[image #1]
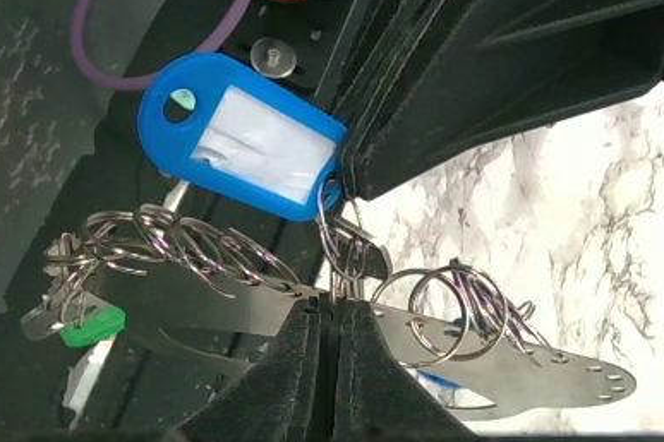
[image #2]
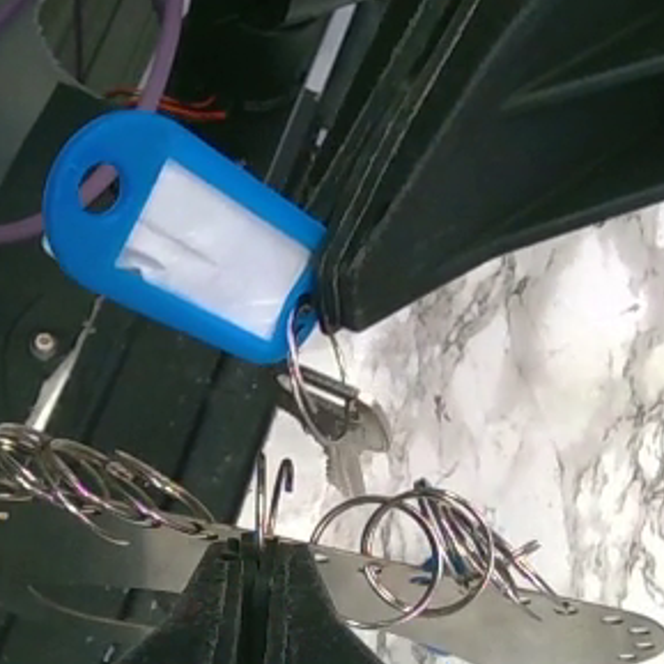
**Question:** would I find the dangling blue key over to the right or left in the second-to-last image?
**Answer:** left

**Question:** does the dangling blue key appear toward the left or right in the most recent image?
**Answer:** left

